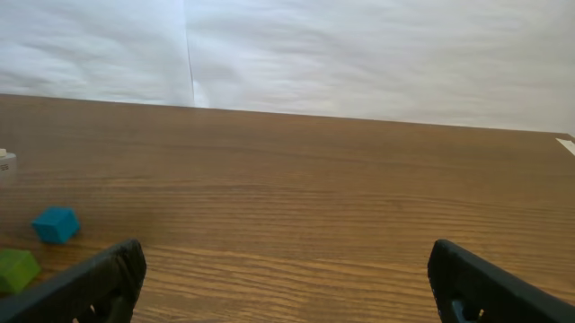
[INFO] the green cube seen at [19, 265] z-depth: 0.256 m
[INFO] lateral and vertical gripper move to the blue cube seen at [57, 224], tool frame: left 0.241 m / down 0.125 m
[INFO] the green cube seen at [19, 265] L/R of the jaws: left
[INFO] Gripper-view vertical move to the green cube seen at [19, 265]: down
